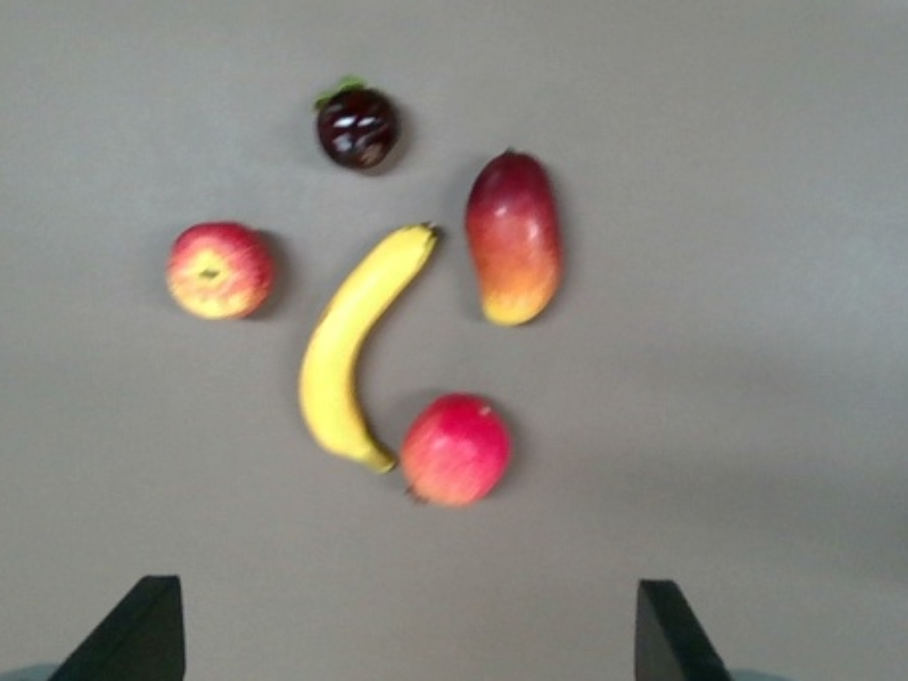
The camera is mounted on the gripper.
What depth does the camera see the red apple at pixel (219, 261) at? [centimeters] Maybe 53.6 centimeters.
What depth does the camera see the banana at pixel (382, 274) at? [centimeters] Maybe 55.7 centimeters.
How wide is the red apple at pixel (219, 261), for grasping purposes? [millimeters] That'd be about 74 millimeters.
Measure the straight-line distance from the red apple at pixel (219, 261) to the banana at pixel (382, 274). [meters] Roughly 0.114 meters in a straight line.
